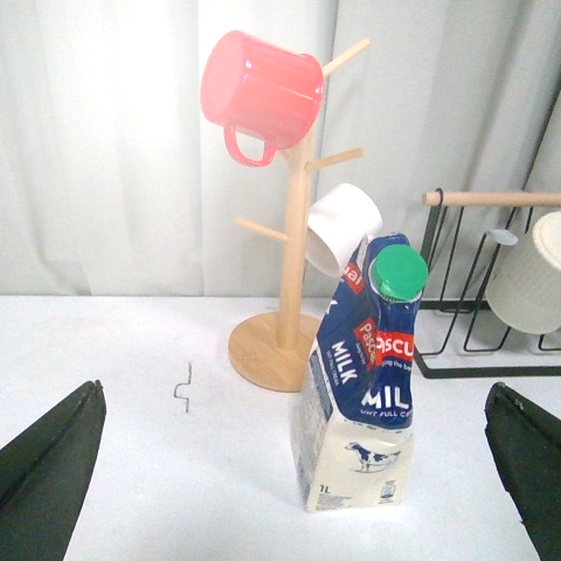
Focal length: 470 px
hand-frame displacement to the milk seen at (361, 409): 61 millimetres right, 129 millimetres down and 124 millimetres forward
